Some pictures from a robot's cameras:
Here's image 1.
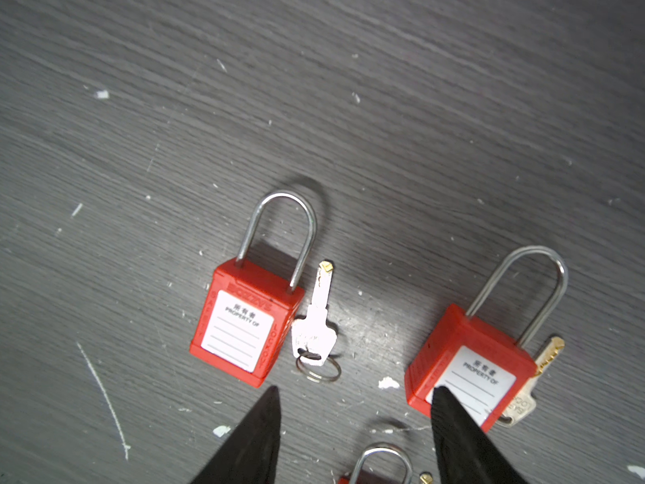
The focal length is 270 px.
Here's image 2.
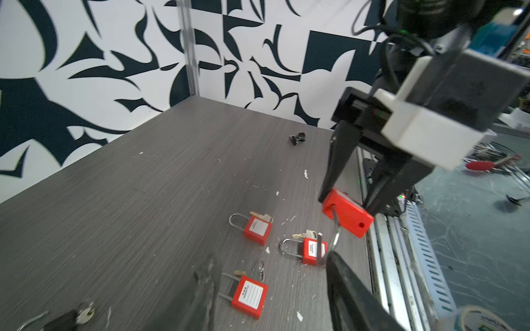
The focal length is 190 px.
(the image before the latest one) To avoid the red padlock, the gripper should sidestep left.
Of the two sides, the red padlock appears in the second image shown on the right.
